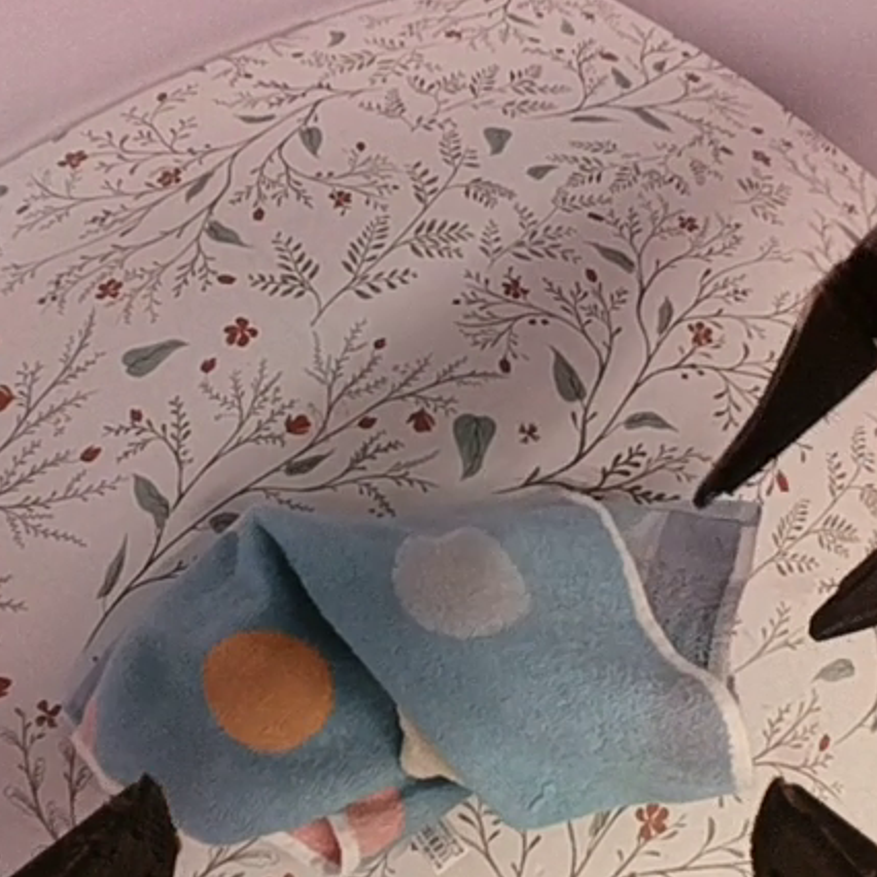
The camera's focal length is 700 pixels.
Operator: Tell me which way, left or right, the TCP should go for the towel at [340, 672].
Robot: left
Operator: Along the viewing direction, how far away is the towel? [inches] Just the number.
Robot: 8.9
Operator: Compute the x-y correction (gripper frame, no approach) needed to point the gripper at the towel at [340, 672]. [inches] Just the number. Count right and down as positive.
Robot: (-1.6, 2.7)
